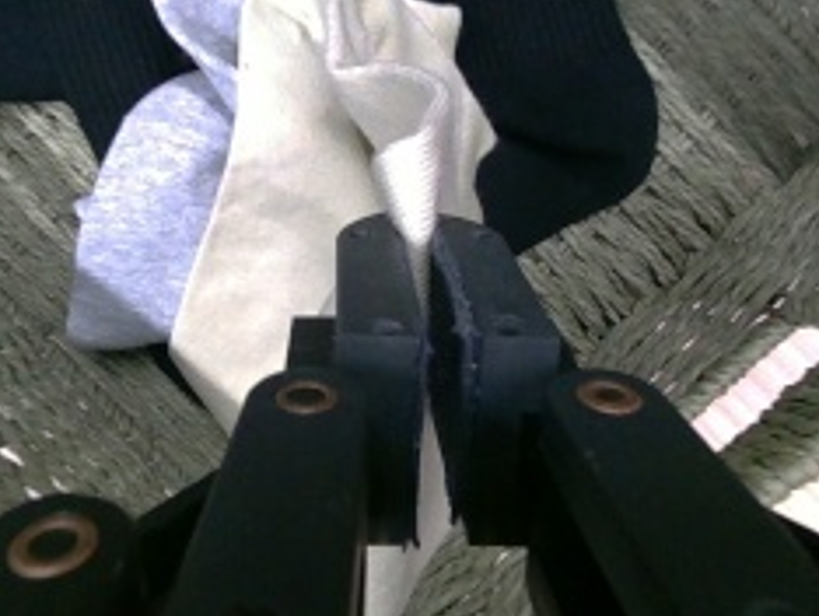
Q: State which way the grey sock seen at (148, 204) must move sideways for it to be horizontally centred in the photo.
A: right
Q: For grasp planning: is the width of the grey sock more than 0.015 meters? Return a boolean.
A: true
